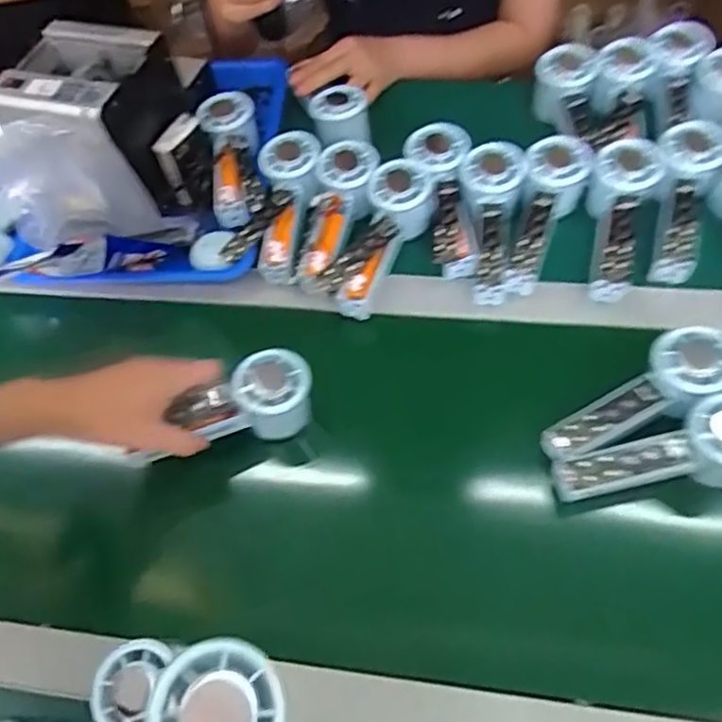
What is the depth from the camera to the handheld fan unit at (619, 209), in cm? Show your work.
Edge pixels: (636, 138), (599, 302)
Actual size across the view ≈ 15.4 cm
Size in the image = √((636 − 599)² + (302 − 138)²) = 168 px
Focal length ≈ 640 px
Distance from the camera = focal length × actual size ÷ size in the image = 640 × 15.4 ÷ 168 = 58.7 cm
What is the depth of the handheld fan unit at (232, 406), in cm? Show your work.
Edge pixels: (165, 415), (310, 415)
Actual size across the view ≈ 11.9 cm
Size in the image = 310 − 165 = 145 px
Distance from the camera = focal length × actual size ÷ size in the image = 640 × 11.9 ÷ 145 = 52.5 cm
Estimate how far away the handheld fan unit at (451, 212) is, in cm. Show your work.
Edge pixels: (435, 122), (444, 278)
Actual size across the view ≈ 14.9 cm
Size in the image = √((444 − 435)² + (278 − 122)²) = 156 px
Distance from the camera = focal length × actual size ÷ size in the image = 640 × 14.9 ÷ 156 = 61.1 cm
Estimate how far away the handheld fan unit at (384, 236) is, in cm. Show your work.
Edge pixels: (421, 163), (341, 313)
Actual size across the view ≈ 16.1 cm
Size in the image = √((421 − 341)² + (313 − 163)²) = 170 px
Distance from the camera = focal length × actual size ÷ size in the image = 640 × 16.1 ÷ 170 = 60.6 cm
